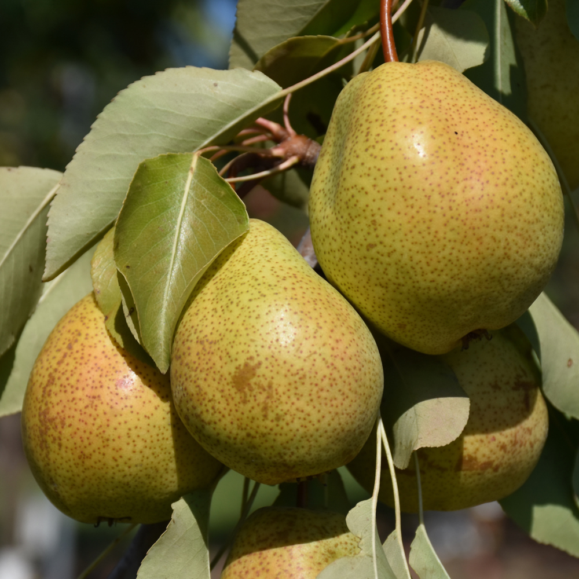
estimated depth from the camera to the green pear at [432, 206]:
26.6 centimeters.
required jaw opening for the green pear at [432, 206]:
7.1 centimeters.
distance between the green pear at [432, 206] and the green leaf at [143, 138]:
9.2 centimeters.
